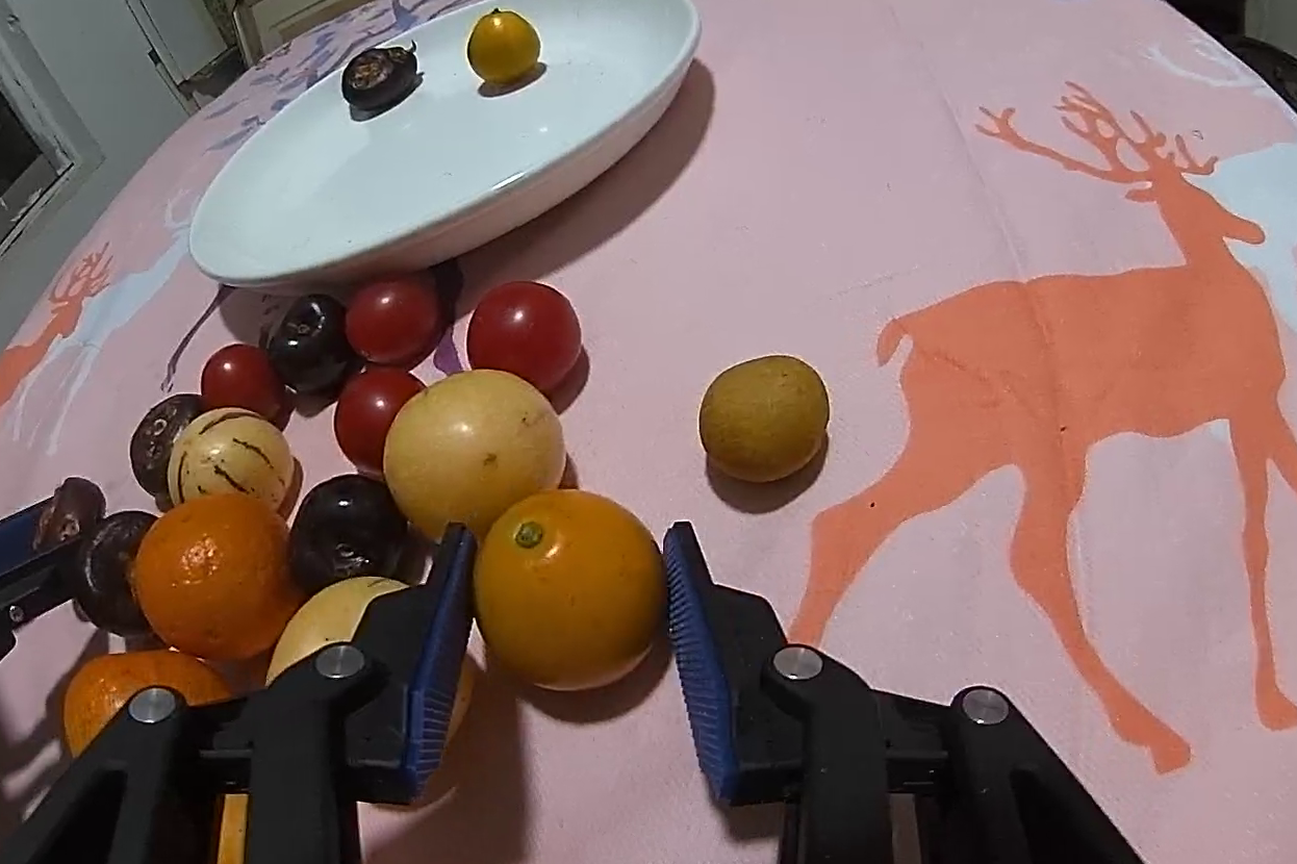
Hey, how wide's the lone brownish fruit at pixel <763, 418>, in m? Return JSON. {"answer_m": 0.03}
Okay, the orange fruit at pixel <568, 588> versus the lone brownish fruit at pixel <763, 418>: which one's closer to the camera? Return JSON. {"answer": "orange fruit"}
